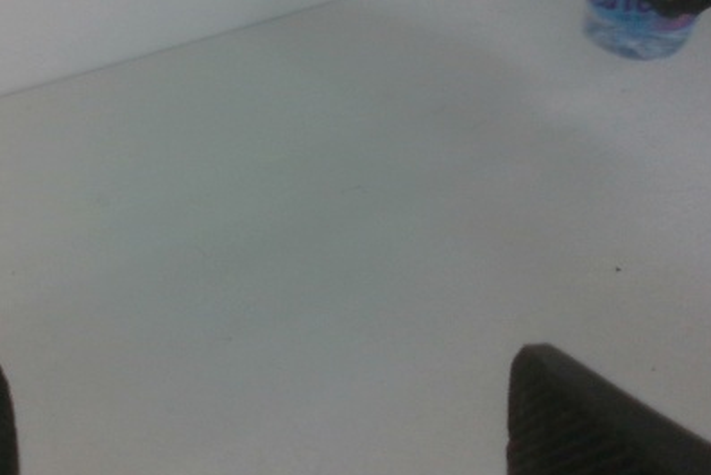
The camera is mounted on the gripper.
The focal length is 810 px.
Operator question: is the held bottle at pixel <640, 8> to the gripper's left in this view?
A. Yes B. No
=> B. No
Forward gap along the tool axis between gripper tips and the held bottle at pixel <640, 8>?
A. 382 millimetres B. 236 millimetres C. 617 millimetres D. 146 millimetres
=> A. 382 millimetres
